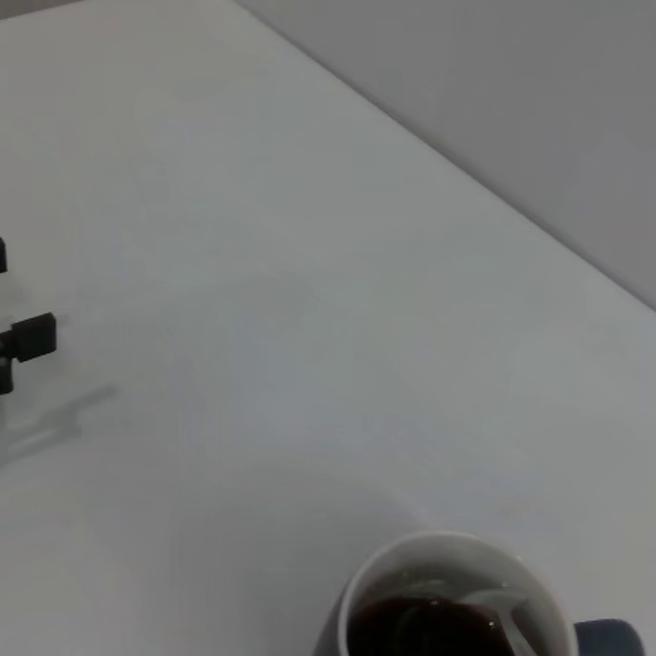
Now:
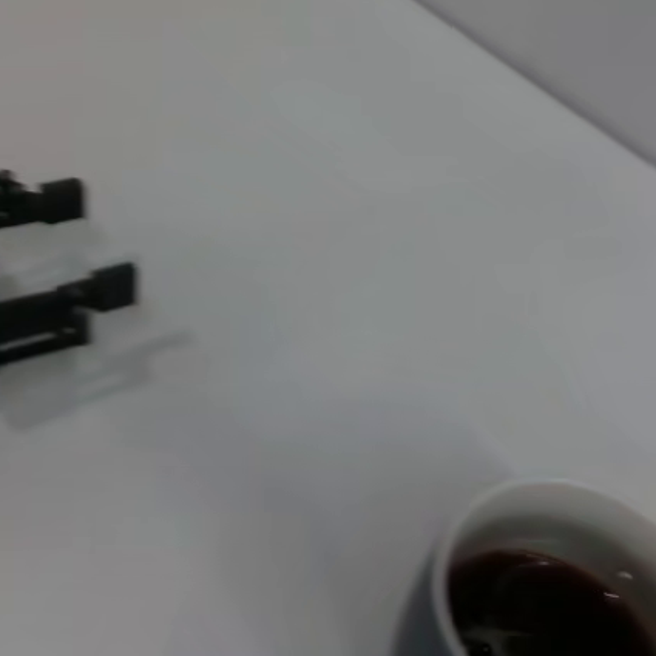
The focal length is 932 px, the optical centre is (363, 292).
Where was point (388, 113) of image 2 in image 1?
[297, 169]
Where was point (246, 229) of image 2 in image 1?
[164, 283]
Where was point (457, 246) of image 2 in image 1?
[362, 294]
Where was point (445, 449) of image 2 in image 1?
[351, 484]
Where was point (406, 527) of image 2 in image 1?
[315, 557]
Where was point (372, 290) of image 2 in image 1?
[284, 338]
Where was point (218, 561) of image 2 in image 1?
[142, 597]
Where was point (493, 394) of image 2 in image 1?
[394, 431]
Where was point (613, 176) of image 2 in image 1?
[503, 225]
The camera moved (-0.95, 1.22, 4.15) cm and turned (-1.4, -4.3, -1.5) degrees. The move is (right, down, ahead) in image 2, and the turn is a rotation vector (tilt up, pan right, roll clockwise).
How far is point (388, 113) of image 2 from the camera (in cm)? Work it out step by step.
Match in image 1: (297, 169)
Lens distortion: small
Without the rotation = (297, 169) rotated by (1.4, 4.3, 1.5) degrees = (370, 145)
Disparity in y = 145 - 113 = 32 px
Pixels from centre = 145 - 292 = -147 px
Depth = (focal length * move down - pixels from centre * move ahead) / disparity = (932 * 1.22 - (-147) * 4.15) / 32 = (1137.04 - (-610.05)) / 32 = 1747.09 / 32 = 54.6 cm
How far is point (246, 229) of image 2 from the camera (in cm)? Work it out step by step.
Match in image 1: (164, 283)
Lens distortion: small
Without the rotation = (164, 283) rotated by (1.4, 4.3, 1.5) degrees = (237, 256)
Disparity in y = 256 - 229 = 27 px
Pixels from centre = 256 - 292 = -36 px
Depth = (focal length * move down - pixels from centre * move ahead) / disparity = (932 * 1.22 - (-36) * 4.15) / 27 = (1137.04 - (-149.4)) / 27 = 1286.44 / 27 = 47.6 cm
